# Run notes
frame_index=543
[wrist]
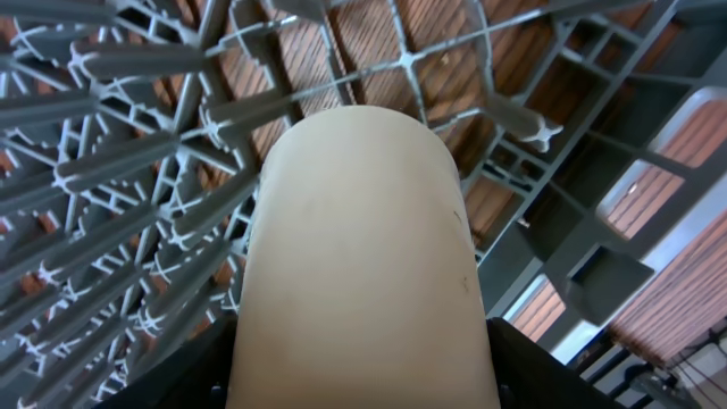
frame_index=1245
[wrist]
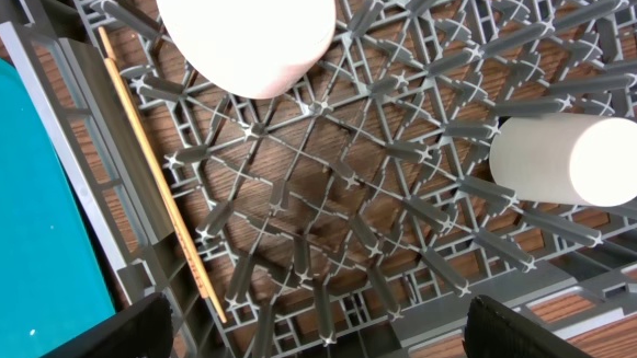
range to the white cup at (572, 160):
22.4 cm
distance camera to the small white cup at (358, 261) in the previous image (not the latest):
7.7 cm
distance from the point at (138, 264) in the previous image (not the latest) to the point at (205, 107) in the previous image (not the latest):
13.4 cm
